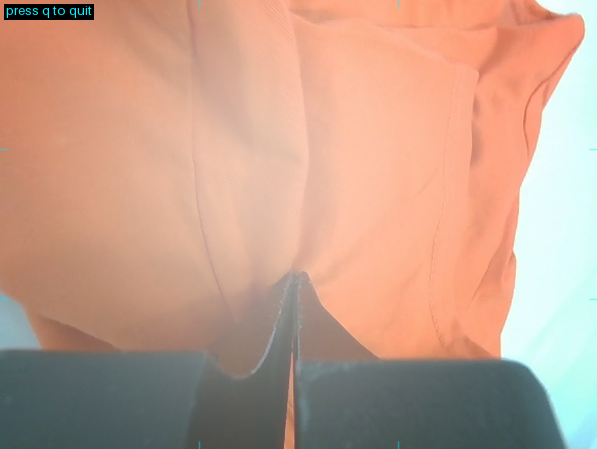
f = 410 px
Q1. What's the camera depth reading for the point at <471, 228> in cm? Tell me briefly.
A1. Estimated at 21.2 cm.

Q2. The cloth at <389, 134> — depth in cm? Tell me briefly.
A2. Around 16.0 cm.

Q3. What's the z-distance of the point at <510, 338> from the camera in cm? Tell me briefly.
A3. Maybe 27.4 cm.

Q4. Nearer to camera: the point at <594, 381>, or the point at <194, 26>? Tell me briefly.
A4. The point at <194, 26> is in front.

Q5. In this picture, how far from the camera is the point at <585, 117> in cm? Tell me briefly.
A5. Somewhere near 29.5 cm.

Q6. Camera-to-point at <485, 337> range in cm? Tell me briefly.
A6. I'd say 23.6 cm.

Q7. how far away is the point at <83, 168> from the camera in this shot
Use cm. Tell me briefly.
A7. About 11.0 cm from the camera.

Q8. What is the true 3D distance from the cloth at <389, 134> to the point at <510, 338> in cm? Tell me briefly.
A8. 19.7 cm

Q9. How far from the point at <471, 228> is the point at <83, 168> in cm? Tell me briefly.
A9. It comes to 18.2 cm.

